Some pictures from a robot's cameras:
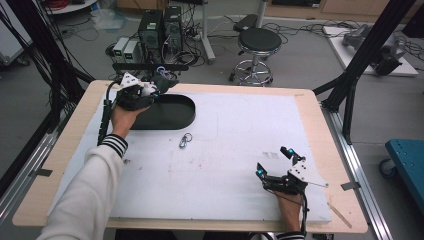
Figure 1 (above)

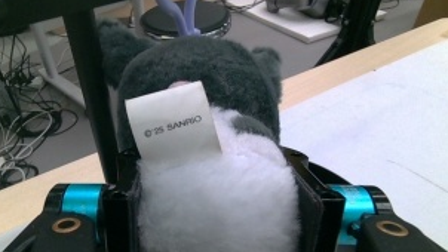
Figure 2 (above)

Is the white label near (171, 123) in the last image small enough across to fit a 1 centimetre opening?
no

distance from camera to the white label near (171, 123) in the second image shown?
8.5 centimetres

